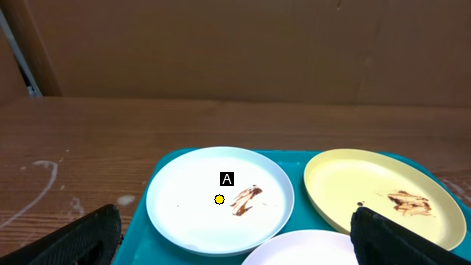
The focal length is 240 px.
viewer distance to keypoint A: 12.5 inches
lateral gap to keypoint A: 0.8 inches to the left
